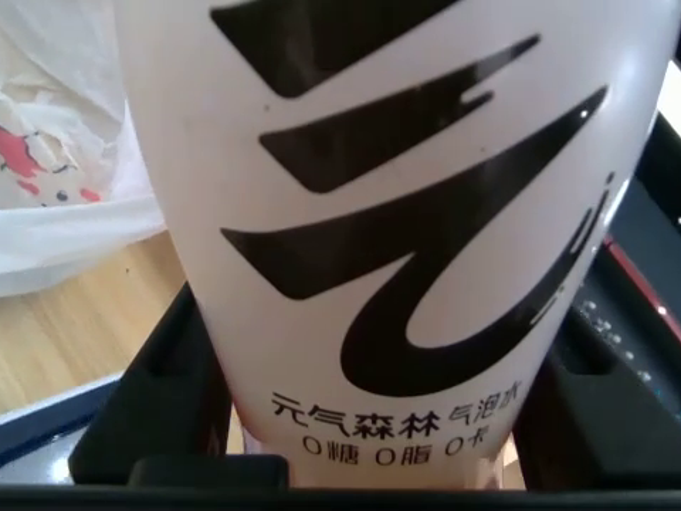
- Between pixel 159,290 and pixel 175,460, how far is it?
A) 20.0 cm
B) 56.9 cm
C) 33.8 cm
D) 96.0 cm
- C
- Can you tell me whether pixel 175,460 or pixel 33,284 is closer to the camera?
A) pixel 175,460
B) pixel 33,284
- A
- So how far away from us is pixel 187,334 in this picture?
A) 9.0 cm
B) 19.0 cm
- A
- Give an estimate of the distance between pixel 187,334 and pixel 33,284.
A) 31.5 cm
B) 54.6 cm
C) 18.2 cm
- C
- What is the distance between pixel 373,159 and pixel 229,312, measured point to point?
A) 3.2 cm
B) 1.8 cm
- A
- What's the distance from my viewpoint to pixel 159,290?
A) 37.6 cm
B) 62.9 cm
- A
